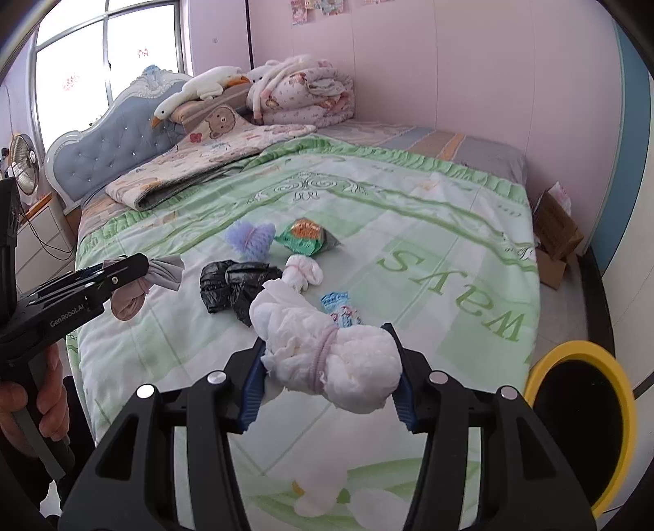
Guess how far the spot at pixel (315, 123) is from the lens. Report lengths in inches. Round it. Number only.
Answer:
51
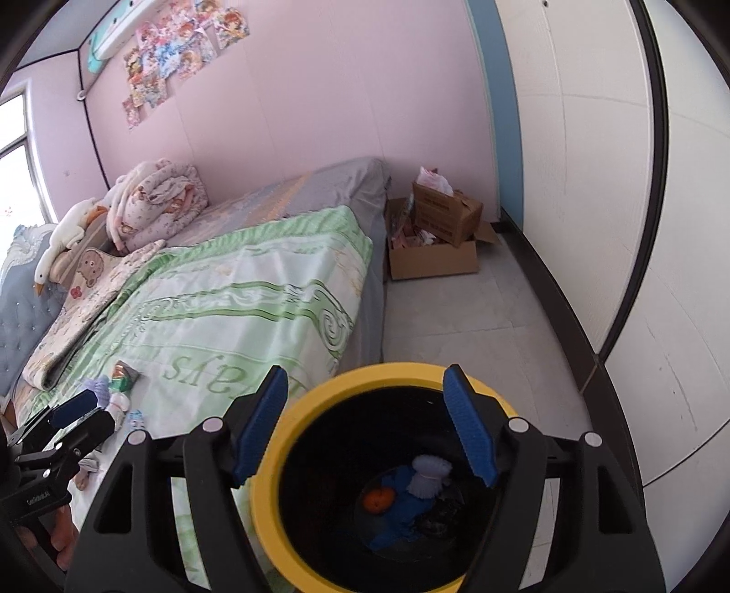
Guess how far the spot at pixel (382, 448) is from the lens. Report lengths in inches. Round it. Number only.
Answer:
15
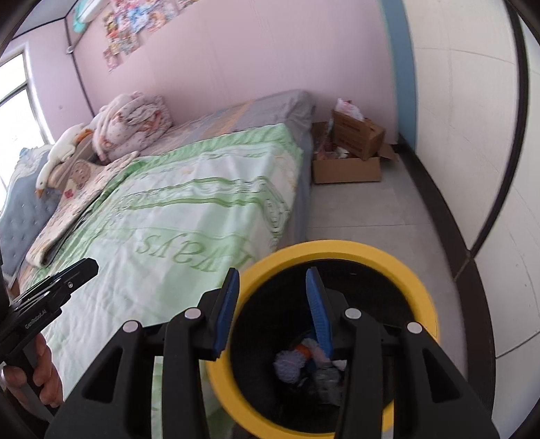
Guess how far the spot at pixel (313, 365) is from the lens. Report lengths in inches. Round it. Number only.
Answer:
14
